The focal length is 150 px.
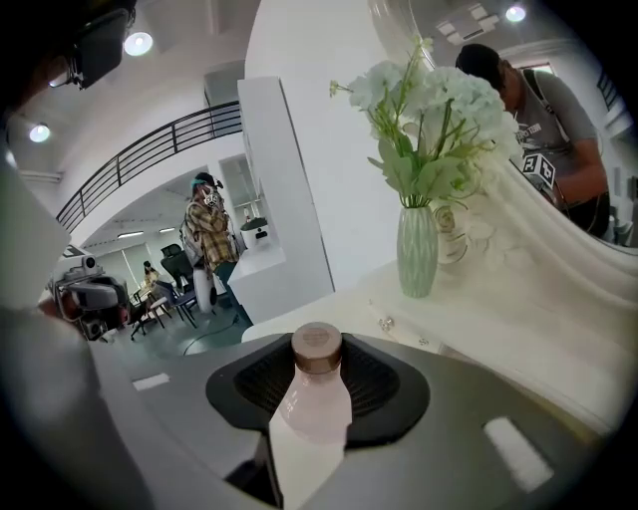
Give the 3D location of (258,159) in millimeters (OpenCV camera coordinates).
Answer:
(-333, -537, 703)

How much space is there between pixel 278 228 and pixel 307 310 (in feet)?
1.87

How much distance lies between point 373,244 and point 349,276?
12.04 inches

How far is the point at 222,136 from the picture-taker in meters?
2.13

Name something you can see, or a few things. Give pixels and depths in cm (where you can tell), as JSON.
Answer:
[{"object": "ribbed green vase", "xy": [417, 250], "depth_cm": 17.7}, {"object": "small bottle", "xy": [310, 408]}]

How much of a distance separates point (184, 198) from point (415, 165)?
15.510 ft

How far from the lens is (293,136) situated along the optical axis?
729mm

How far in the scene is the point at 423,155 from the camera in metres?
0.12

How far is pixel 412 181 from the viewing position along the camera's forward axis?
0.15m

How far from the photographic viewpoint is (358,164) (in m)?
0.41

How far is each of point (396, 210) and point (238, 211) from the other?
316.7 cm

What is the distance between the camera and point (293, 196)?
0.82 m

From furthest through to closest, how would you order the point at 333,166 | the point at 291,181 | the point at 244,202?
the point at 244,202 → the point at 291,181 → the point at 333,166

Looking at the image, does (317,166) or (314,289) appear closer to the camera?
(317,166)

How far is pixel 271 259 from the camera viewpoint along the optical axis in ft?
3.31

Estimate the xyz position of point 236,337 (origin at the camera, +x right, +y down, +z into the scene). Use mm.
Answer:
(-1007, 963, 1572)

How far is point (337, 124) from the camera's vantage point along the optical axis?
39.6 centimetres

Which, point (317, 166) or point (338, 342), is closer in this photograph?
point (338, 342)
